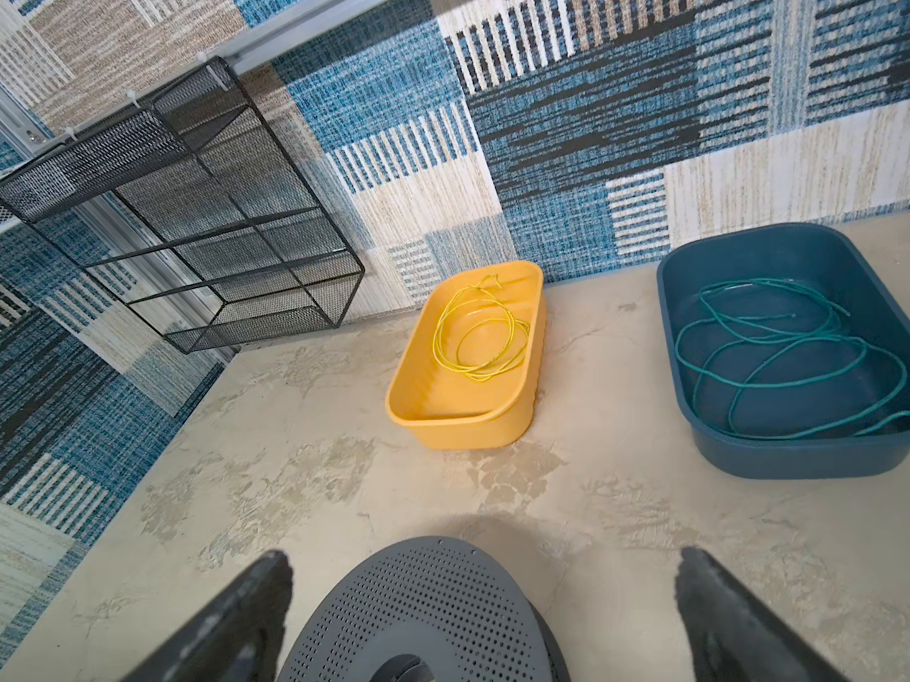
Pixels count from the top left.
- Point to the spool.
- (x=430, y=625)
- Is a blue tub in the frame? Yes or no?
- yes
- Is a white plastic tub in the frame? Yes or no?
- no
